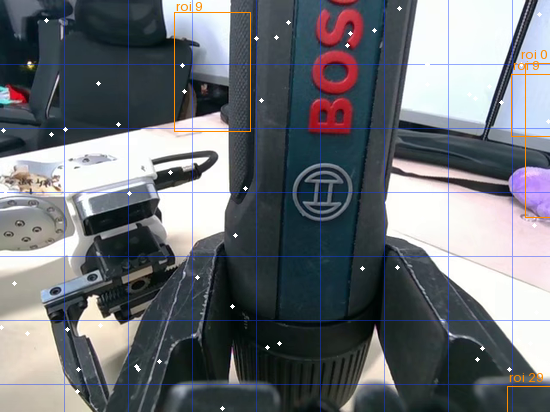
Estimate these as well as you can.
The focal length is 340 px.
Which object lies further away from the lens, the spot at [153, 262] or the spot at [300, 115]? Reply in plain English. For the spot at [153, 262] versus the spot at [300, 115], the deeper object is the spot at [153, 262].
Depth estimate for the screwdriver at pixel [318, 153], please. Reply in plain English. The screwdriver at pixel [318, 153] sits 0.064 m from the camera.
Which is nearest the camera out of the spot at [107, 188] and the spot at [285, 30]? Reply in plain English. Between the spot at [107, 188] and the spot at [285, 30], the lens is nearest to the spot at [285, 30].
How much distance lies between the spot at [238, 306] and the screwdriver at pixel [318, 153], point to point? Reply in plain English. Between the spot at [238, 306] and the screwdriver at pixel [318, 153], the distance is 0.040 m.
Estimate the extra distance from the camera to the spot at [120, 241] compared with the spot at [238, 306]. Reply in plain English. The additional distance from the camera to the spot at [120, 241], beyond the spot at [238, 306], is 0.085 m.
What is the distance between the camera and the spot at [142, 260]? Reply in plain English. From where the picture was taken, the spot at [142, 260] is about 0.157 m away.
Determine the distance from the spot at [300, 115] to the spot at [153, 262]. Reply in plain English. Measured point to point, the spot at [300, 115] and the spot at [153, 262] are 0.123 m apart.
